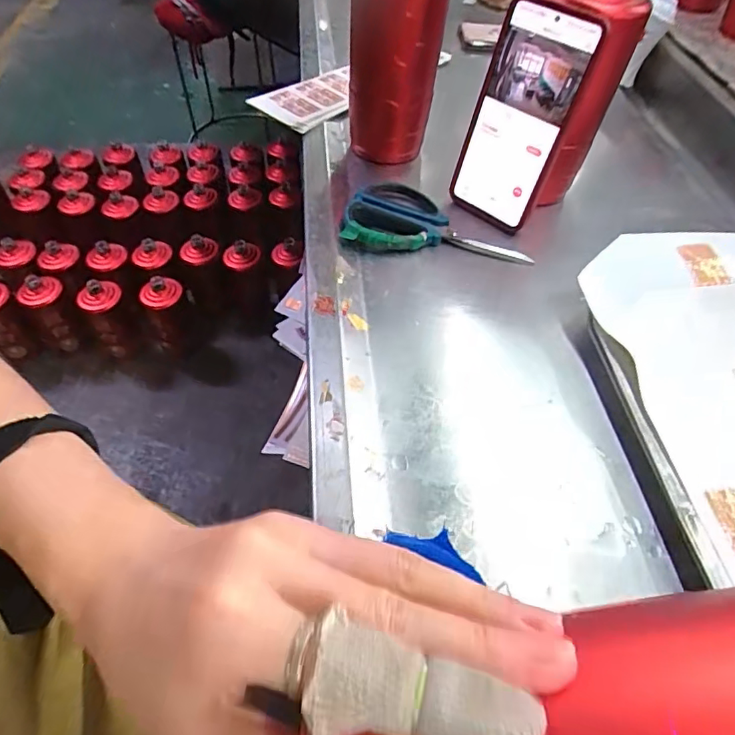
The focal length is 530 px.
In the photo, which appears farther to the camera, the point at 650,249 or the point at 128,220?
the point at 128,220

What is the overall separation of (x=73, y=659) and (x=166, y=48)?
2123 mm

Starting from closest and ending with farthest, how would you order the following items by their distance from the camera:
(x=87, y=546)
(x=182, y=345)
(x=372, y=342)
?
1. (x=87, y=546)
2. (x=372, y=342)
3. (x=182, y=345)

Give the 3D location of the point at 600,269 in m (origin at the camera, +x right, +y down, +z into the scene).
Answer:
(0.178, -0.075, 0.403)

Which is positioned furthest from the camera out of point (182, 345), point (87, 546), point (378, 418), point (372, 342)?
point (182, 345)

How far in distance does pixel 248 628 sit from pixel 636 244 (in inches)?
16.06

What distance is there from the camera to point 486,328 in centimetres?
40.3

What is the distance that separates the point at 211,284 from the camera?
1187 millimetres

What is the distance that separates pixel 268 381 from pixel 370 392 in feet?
2.556

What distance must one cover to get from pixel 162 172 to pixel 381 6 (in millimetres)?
917

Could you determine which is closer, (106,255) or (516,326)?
(516,326)

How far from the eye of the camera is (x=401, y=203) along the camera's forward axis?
477mm

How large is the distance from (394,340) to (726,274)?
270mm

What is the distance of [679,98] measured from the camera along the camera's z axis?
2.261 ft

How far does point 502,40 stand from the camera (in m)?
0.418

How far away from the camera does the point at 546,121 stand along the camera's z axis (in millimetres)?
414

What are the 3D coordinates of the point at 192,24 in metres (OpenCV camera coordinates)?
(-0.464, -0.907, 1.363)

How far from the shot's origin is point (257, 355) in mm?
1141

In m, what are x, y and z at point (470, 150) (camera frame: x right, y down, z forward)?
(0.093, -0.196, 0.471)

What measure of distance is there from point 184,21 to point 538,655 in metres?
1.667

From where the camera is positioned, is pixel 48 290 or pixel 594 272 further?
pixel 48 290

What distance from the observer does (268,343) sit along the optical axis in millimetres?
1150

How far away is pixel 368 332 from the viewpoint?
0.398m
